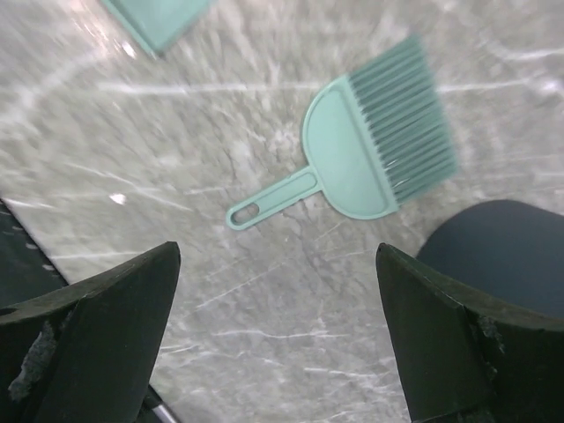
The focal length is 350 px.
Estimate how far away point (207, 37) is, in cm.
23.6
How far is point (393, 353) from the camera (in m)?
0.368
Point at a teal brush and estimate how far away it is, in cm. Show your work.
Position in the image: (376, 144)
Opposite edges: (227, 224), (439, 103)
Span in pixels = √((439 - 227)² + (224 - 103)²) = 244 px
True span ≈ 19.9 cm
Depth = focal length × true span / span in pixels = 350 × 19.9 / 244 = 28.5 cm
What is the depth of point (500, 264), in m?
0.245
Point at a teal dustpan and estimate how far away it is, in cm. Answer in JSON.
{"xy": [155, 22], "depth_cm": 22.8}
